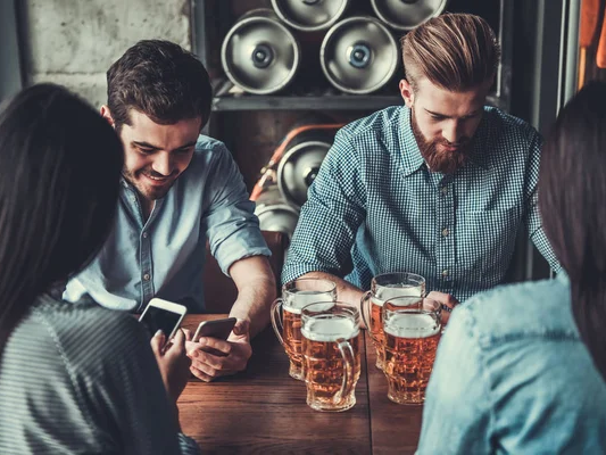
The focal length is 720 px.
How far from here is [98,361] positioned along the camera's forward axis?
2.90ft

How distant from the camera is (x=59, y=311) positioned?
90 centimetres

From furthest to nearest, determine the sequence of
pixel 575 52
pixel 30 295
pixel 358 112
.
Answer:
1. pixel 358 112
2. pixel 575 52
3. pixel 30 295

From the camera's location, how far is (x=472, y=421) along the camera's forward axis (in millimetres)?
900

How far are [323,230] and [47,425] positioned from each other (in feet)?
3.84

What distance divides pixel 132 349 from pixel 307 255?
1060mm

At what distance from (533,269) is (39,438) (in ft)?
8.22

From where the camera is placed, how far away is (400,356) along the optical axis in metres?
1.27

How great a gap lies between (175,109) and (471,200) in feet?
2.81

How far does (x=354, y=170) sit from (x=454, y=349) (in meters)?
1.18

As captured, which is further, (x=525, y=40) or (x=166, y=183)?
(x=525, y=40)

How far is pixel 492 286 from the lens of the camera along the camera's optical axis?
2090 mm

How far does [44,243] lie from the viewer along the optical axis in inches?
34.7

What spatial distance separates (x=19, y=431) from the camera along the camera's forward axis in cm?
90

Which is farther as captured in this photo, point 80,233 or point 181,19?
point 181,19

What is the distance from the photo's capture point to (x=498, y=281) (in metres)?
2.11

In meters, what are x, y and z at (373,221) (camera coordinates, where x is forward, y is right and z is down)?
(2.05, 0.20, -0.02)

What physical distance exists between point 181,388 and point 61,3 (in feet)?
7.34

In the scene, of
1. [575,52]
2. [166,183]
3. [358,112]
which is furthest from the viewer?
[358,112]

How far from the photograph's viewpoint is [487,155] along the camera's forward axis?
2.03 meters

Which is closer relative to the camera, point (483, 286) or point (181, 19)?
point (483, 286)

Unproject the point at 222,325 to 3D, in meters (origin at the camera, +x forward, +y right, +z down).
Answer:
(1.44, -0.16, 0.20)

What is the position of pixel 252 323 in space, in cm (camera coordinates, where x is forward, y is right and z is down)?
(160, -11, 21)
